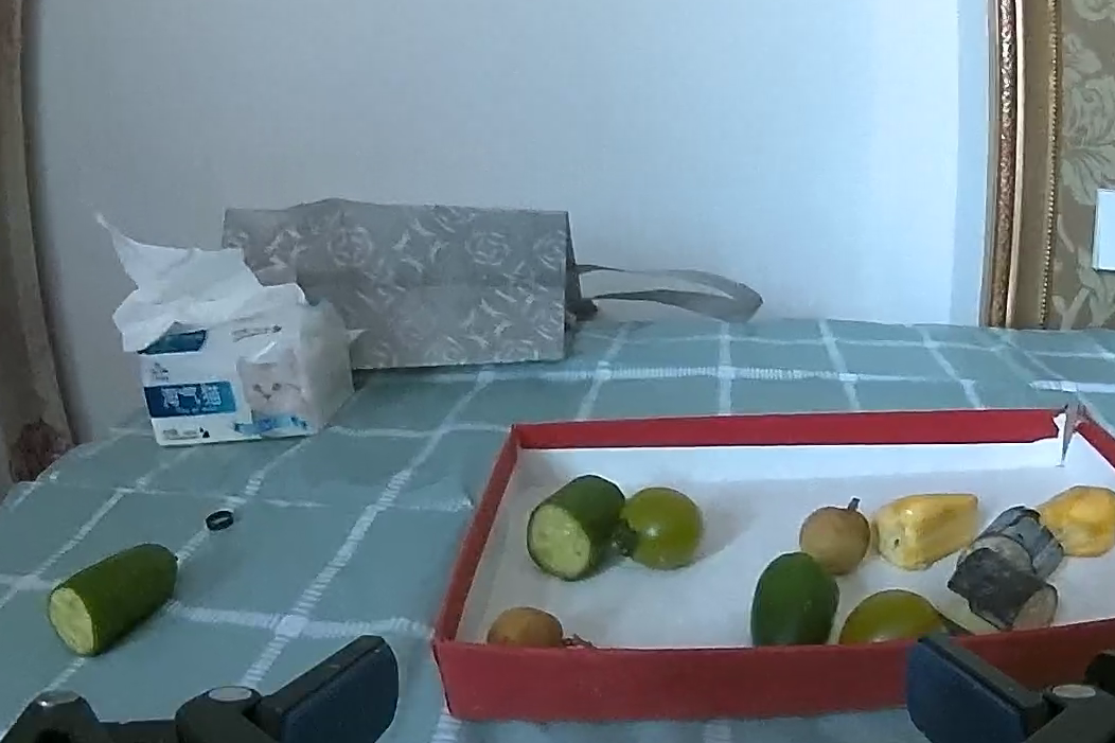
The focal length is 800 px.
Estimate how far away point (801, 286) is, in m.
0.877
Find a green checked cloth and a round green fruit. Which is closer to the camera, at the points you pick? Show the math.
Green checked cloth: at (767, 371), depth ≈ 59.0 cm
Round green fruit: at (666, 527), depth ≈ 32.2 cm
Depths: 32.2 < 59.0
Answer: round green fruit
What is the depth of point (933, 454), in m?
0.412
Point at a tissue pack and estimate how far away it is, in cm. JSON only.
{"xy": [239, 371], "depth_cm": 46.3}
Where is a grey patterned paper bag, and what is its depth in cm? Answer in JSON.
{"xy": [407, 300], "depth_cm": 58.5}
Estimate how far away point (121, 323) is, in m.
0.468
